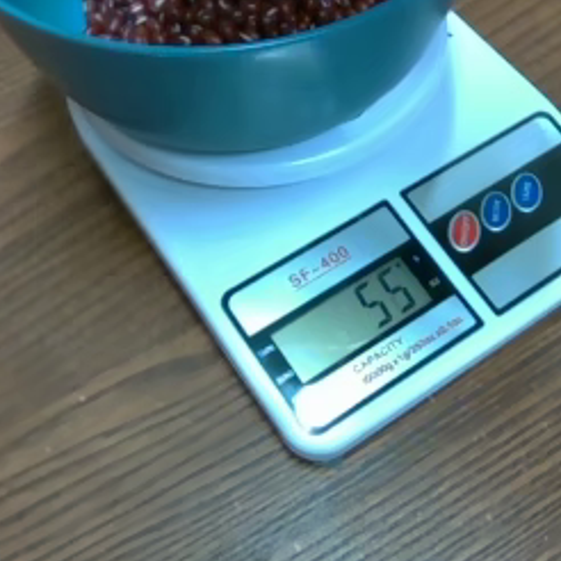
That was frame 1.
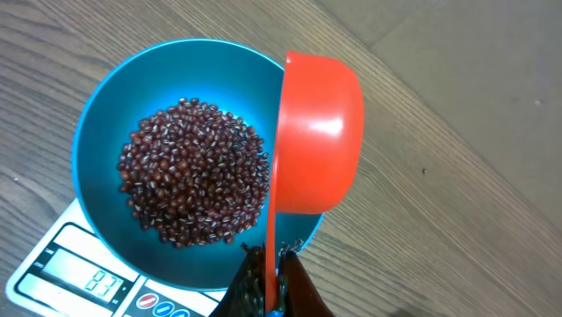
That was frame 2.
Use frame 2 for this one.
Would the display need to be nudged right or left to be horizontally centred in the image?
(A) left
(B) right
B

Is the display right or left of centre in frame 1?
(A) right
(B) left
A

